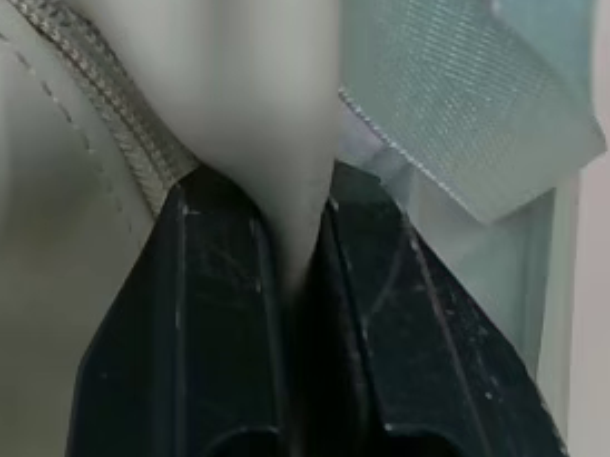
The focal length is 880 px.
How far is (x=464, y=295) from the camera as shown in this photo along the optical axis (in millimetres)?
72

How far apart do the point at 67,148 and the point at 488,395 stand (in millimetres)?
54

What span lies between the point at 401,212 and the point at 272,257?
0.013 metres

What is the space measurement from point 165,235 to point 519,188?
0.215ft

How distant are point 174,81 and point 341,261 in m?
0.023

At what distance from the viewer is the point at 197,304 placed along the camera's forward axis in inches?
2.60

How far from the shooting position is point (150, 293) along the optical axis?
0.067 meters

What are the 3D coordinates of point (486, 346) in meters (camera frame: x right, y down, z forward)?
(0.013, 0.009, 0.069)

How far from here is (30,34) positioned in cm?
9.5

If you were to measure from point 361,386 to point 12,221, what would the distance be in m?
0.053

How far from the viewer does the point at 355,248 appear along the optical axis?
72 mm

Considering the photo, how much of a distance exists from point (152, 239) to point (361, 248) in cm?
1.7

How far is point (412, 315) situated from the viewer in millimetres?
69

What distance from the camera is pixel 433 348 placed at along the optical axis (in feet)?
0.222

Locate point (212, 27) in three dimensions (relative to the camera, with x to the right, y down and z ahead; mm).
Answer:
(-8, -18, 76)

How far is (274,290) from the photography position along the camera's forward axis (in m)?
0.069

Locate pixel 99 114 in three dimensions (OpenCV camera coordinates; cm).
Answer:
(-2.3, -1.3, 9.5)

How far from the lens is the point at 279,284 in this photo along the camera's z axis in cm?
7.7
